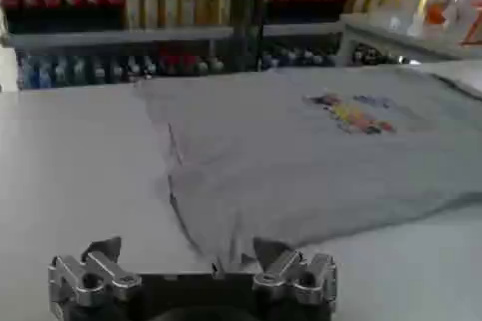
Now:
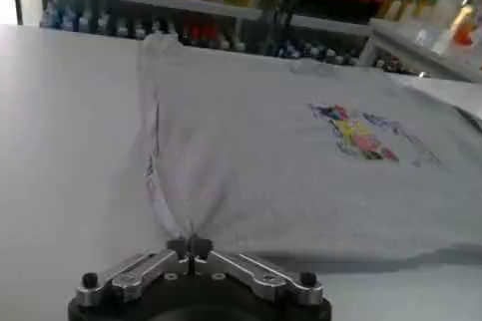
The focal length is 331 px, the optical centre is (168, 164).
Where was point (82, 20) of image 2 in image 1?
[58, 70]
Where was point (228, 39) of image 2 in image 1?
[204, 60]
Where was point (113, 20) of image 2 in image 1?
[89, 64]
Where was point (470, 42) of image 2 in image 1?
[443, 19]
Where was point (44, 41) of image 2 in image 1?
[20, 104]
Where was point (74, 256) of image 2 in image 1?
out of view
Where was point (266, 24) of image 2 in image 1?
[240, 39]
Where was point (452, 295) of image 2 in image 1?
out of view
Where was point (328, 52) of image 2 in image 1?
[306, 54]
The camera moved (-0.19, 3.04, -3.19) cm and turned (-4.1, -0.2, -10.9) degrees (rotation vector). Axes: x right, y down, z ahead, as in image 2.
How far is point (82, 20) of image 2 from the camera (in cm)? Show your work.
Match in image 1: (58, 70)
Lens distortion: small
With the camera's turn undone = (58, 70) rotated by (4.1, 0.2, 10.9) degrees = (79, 24)
Disparity in y = 24 - 20 = 4 px, too small to triangulate
Estimated depth ≈ 127.3 cm
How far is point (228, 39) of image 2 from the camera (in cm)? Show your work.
Match in image 1: (204, 60)
Lens distortion: small
With the camera's turn undone = (204, 60) rotated by (4.1, 0.2, 10.9) degrees = (228, 43)
Disparity in y = 43 - 39 = 4 px, too small to triangulate
Estimated depth ≈ 144.9 cm
